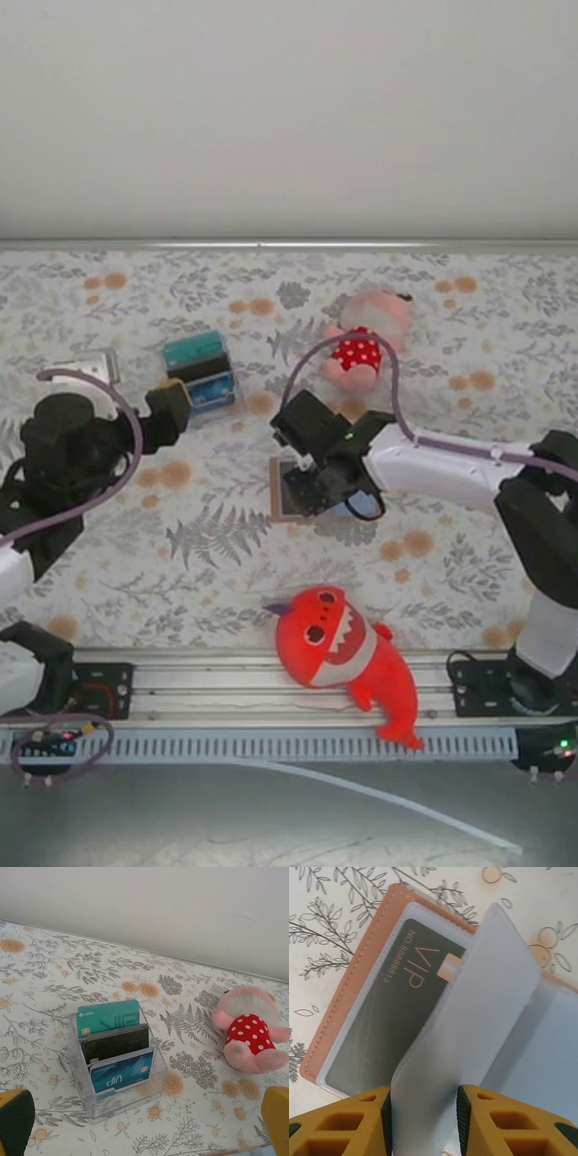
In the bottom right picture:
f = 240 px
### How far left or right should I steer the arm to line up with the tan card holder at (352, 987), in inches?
1.4 inches left

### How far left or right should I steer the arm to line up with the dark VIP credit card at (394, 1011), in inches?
0.6 inches left

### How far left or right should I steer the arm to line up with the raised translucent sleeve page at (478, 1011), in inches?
0.8 inches right

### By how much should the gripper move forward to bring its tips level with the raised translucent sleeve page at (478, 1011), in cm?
1.1 centimeters

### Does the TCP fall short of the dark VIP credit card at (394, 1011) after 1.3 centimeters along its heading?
Yep

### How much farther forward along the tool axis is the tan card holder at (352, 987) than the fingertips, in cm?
3.9 centimeters

